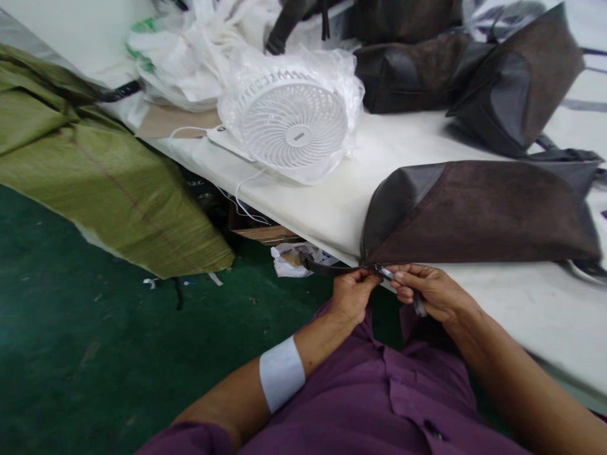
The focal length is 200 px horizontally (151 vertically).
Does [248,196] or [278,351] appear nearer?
[278,351]

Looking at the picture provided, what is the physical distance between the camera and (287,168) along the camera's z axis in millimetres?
373

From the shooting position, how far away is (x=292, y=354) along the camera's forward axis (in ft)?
0.849

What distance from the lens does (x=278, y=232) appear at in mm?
954

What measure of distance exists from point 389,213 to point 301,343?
269mm

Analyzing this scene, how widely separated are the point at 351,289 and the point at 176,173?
740 millimetres

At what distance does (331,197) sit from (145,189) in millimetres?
631

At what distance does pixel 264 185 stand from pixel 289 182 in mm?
53

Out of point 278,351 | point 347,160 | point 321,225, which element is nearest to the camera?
point 278,351

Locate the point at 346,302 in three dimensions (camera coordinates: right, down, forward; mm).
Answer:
(64, 148, 286)

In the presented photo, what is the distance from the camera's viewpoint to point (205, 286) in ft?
3.992

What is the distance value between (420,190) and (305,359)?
0.338m

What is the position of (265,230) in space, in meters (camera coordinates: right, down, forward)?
(-0.162, 0.020, 0.897)

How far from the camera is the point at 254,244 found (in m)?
1.261

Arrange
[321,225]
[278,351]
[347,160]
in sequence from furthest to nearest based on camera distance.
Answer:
1. [347,160]
2. [321,225]
3. [278,351]

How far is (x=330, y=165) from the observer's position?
1.347 ft

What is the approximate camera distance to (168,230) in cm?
85.3

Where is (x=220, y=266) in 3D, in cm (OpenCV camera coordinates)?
(-45.9, 29.2, 117.8)

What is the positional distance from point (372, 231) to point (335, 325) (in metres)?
0.187

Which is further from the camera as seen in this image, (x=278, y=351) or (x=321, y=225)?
(x=321, y=225)

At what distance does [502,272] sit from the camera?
286 millimetres

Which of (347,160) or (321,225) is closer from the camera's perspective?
(321,225)

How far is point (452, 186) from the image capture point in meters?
0.246
